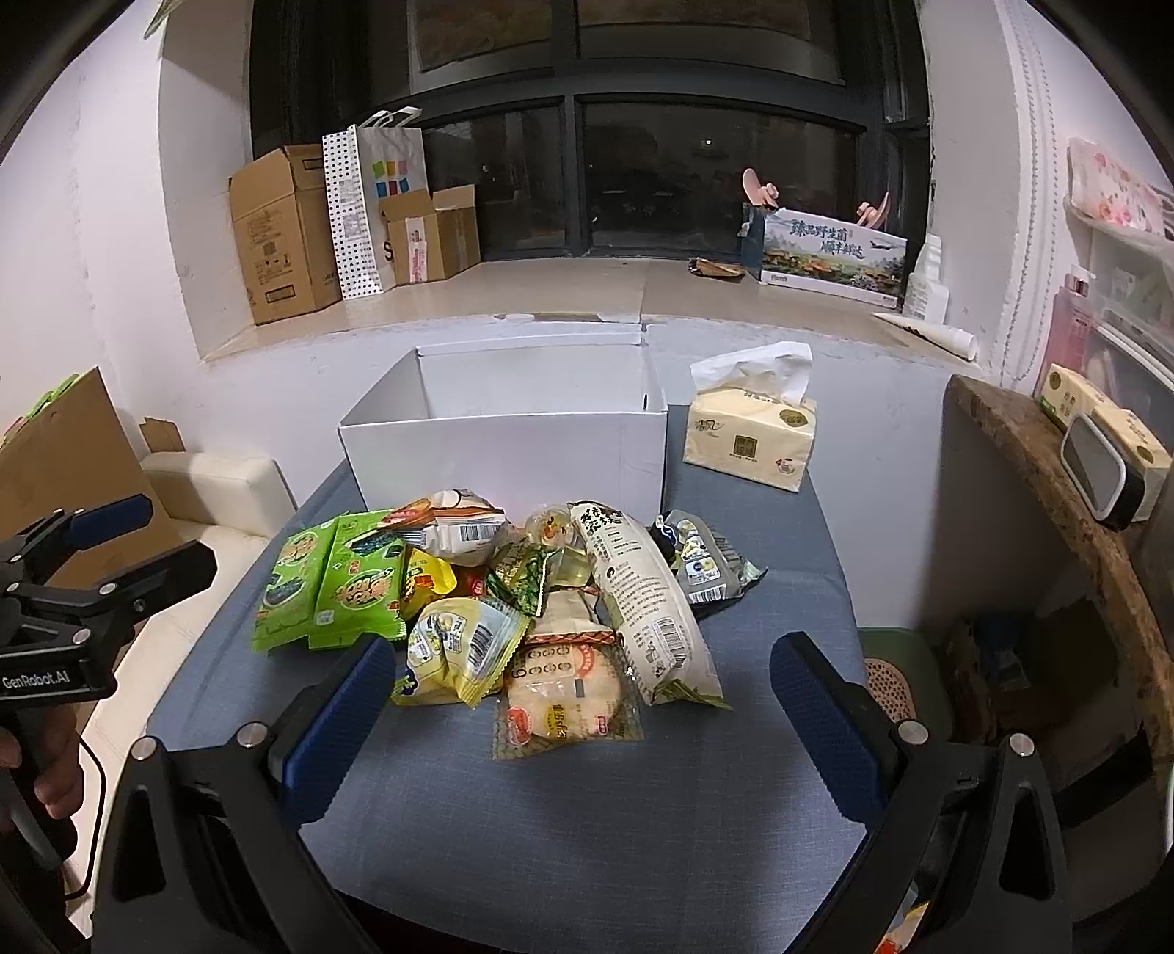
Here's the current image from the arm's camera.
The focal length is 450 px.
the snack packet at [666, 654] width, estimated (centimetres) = 5
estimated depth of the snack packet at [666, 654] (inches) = 10
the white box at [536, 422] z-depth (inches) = 14
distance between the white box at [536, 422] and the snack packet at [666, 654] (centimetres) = 20
